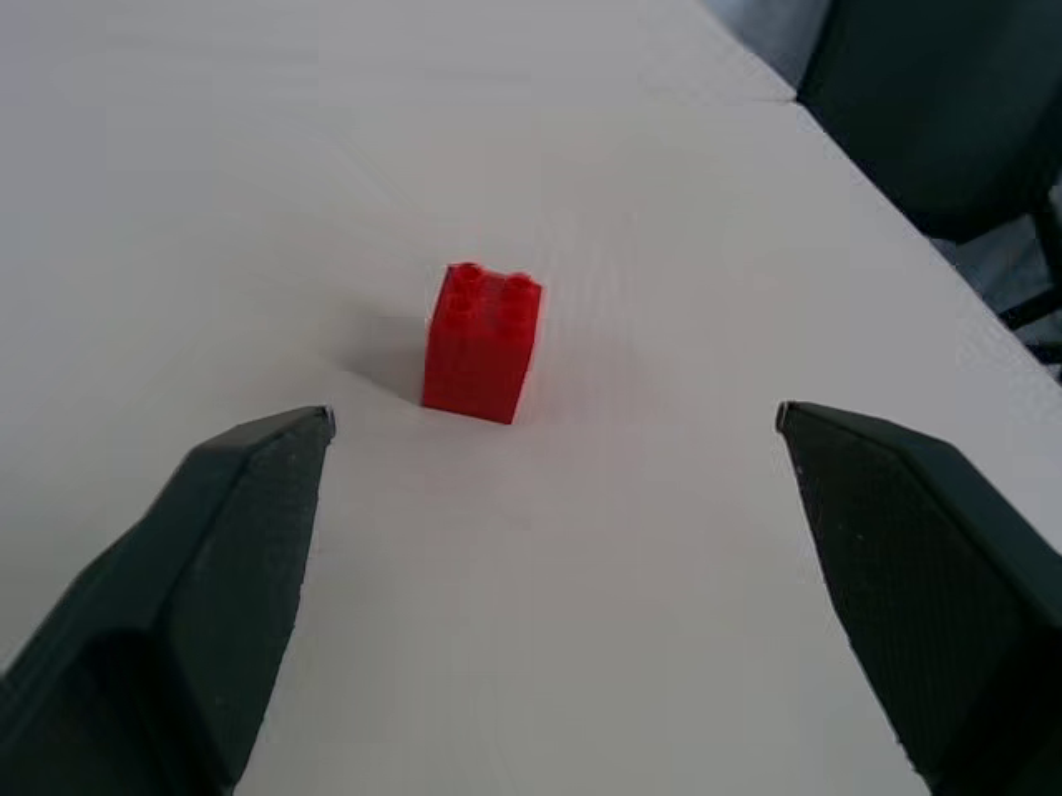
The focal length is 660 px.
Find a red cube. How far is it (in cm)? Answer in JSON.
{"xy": [482, 345], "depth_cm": 19.5}
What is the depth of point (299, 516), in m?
0.089
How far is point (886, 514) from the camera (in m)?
0.074
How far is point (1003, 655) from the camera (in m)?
0.059
